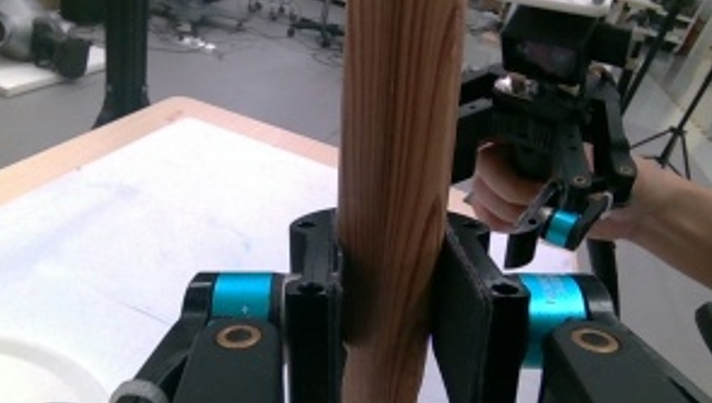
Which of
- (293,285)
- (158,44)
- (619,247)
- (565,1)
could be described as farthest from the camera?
(158,44)

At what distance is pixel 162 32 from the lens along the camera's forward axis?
3.142 m

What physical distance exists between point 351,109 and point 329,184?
20.62 inches

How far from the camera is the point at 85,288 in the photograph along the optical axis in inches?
14.79

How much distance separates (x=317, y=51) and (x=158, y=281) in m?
3.391

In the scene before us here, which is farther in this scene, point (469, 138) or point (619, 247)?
point (619, 247)

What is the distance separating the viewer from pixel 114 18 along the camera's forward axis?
1307 mm

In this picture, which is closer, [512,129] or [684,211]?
[512,129]

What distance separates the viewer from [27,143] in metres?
1.752

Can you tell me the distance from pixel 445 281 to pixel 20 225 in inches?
17.21

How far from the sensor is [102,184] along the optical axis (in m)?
0.496

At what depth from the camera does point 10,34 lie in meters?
2.127

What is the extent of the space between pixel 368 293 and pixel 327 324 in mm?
18

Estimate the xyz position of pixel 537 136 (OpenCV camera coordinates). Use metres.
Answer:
(0.097, -0.035, 0.287)

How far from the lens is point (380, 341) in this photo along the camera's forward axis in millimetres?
96

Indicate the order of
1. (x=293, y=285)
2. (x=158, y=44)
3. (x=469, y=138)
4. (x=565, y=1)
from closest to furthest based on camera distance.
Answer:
(x=293, y=285) < (x=565, y=1) < (x=469, y=138) < (x=158, y=44)

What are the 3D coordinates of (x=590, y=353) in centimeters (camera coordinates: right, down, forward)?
(3.0, 2.0, 6.8)

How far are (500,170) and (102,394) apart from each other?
0.877 feet

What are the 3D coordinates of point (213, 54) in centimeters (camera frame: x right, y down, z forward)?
(-82.1, -84.5, 302.3)

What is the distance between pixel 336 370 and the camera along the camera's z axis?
0.078m

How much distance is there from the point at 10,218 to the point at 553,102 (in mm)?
421

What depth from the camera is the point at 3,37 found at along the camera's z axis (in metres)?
2.124

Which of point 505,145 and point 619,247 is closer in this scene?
point 505,145
